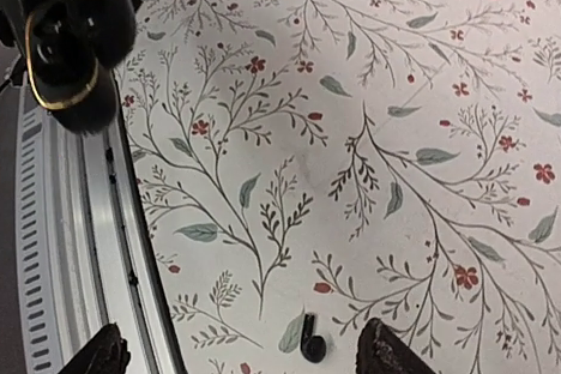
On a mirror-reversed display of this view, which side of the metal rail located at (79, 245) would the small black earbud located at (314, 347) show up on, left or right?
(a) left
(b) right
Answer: a
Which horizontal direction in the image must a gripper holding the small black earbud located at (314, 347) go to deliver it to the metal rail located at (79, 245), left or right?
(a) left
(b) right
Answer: a
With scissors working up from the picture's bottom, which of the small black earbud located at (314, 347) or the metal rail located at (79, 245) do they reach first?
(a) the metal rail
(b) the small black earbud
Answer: b
